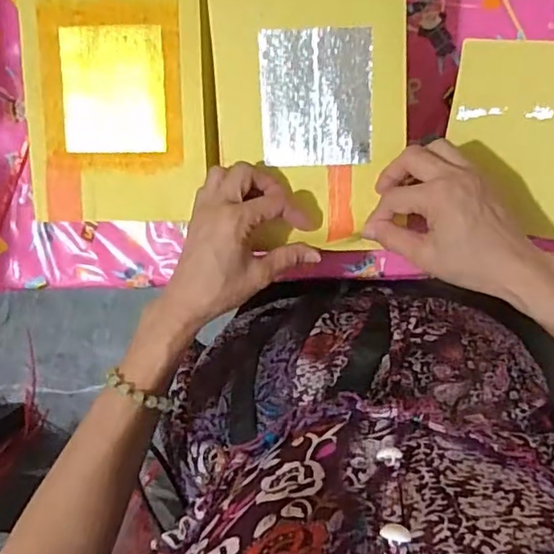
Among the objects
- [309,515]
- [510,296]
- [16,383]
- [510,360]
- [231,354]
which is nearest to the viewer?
[309,515]

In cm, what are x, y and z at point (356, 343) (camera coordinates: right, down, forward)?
(6.3, 5.2, 43.9)

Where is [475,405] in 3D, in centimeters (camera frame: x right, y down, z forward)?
(14.1, 9.1, 39.1)

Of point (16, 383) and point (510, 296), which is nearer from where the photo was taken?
point (510, 296)

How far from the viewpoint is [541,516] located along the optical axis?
0.763 ft

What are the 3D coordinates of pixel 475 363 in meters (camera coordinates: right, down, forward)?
(0.155, 0.067, 0.428)

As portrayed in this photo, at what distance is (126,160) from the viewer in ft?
1.725

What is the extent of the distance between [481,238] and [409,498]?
0.192 meters

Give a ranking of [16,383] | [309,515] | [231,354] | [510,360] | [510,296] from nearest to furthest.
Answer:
[309,515] → [510,296] → [510,360] → [231,354] → [16,383]

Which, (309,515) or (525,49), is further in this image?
(525,49)

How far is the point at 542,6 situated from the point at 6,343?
4.614 ft

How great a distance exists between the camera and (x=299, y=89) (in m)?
0.465

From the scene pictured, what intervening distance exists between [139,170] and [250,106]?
0.123 m

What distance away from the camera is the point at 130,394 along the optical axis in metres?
0.401

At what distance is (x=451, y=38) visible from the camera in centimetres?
54.6

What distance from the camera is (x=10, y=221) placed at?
0.626 meters

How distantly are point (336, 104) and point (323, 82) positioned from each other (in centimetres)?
2.0

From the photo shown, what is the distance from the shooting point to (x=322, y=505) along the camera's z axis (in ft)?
0.823

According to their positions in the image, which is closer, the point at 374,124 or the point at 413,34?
the point at 374,124

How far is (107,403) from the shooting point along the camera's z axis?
0.401 meters

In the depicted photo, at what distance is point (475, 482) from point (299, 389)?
0.169 metres

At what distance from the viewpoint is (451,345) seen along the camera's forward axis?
0.441 m

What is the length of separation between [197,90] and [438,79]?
237 millimetres
